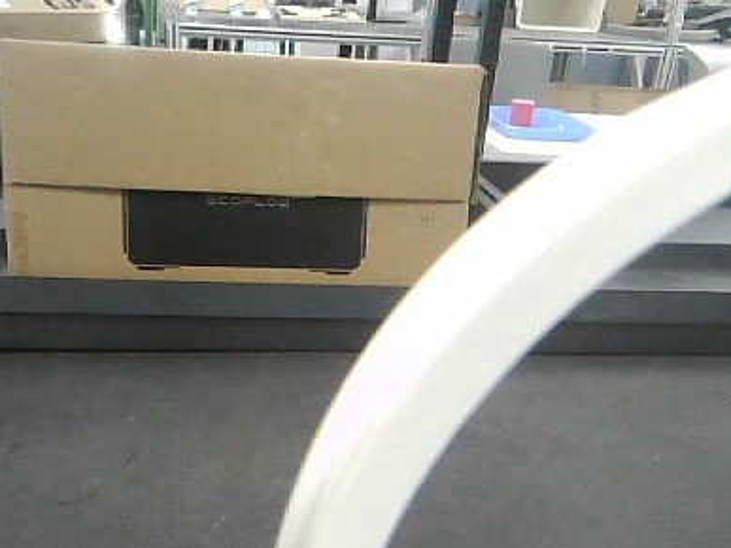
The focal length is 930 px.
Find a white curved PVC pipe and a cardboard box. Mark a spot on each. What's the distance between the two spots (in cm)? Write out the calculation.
White curved PVC pipe: pixel (654, 169), depth ≈ 8.1 cm
Cardboard box: pixel (159, 167), depth ≈ 88.6 cm
Gap across the image ≈ 23.6 cm
Depth gap = 88.6 - 8.1 = 80.5 cm
Distance = √(gap across the image² + depth gap²) = √(23.6² + 80.5²) = 83.9 cm
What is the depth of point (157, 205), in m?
0.901
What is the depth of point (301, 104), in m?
0.881
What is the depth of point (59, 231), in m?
0.898
